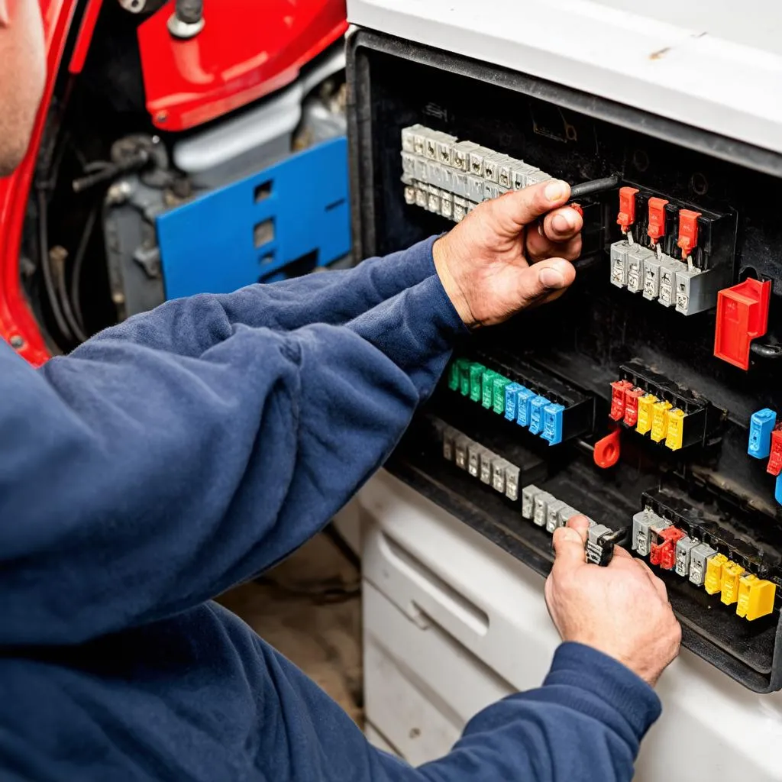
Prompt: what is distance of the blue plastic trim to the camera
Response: About 5.9 ft.

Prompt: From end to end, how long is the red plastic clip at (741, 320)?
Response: About 0.2 ft.

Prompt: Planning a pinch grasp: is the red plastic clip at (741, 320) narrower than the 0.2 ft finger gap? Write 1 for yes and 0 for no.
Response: 1

